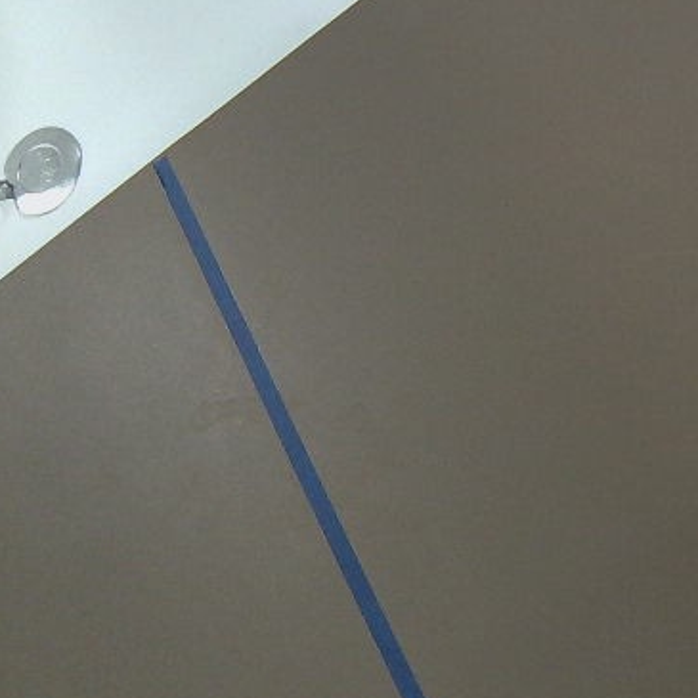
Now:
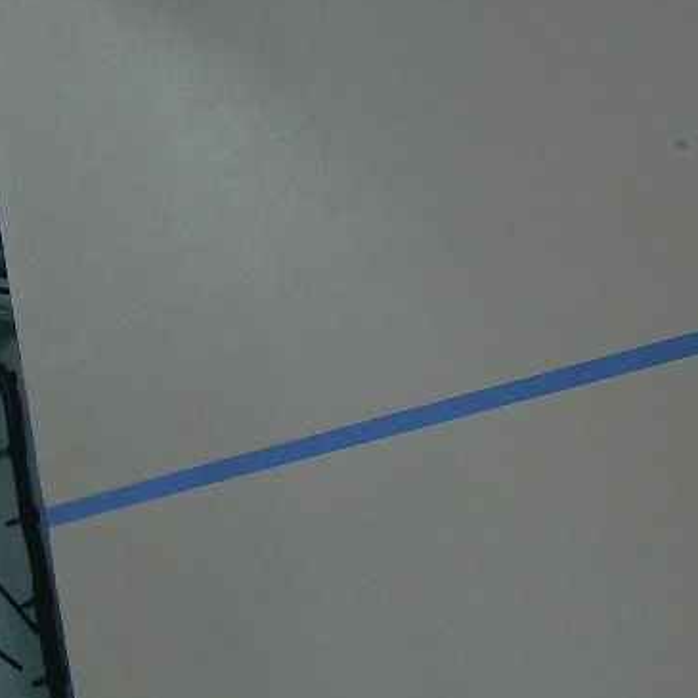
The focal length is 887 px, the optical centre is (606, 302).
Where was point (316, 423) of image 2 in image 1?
out of view
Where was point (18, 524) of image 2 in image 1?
out of view
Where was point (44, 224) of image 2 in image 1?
out of view
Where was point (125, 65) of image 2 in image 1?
out of view
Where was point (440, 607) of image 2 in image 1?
out of view
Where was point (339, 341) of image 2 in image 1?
out of view
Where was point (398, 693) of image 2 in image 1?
out of view
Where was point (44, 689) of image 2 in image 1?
out of view
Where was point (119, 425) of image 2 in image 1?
out of view
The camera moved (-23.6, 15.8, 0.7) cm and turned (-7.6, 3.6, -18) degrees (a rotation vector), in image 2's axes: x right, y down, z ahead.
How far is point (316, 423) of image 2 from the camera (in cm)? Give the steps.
Same point in image 1: out of view, so can't triangulate
Depth ≈ 42.5 cm
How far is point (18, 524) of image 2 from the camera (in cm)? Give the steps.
Same point in image 1: out of view, so can't triangulate
Depth ≈ 120.6 cm
